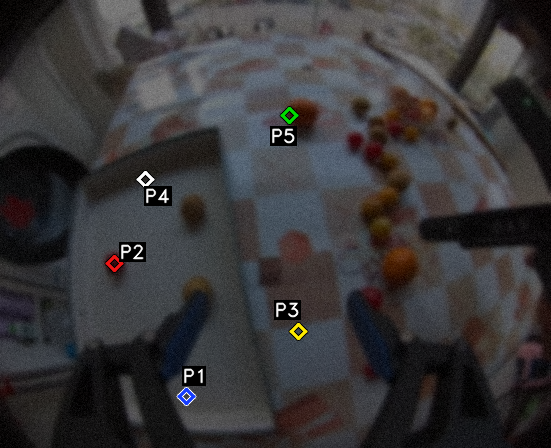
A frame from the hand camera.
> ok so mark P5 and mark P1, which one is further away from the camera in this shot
mark P5
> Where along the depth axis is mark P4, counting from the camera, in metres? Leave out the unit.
0.217
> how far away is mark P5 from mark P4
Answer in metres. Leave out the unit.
0.191
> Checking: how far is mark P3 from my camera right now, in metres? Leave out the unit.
0.175
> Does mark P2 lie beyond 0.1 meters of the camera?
yes
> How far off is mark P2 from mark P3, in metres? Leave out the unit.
0.192
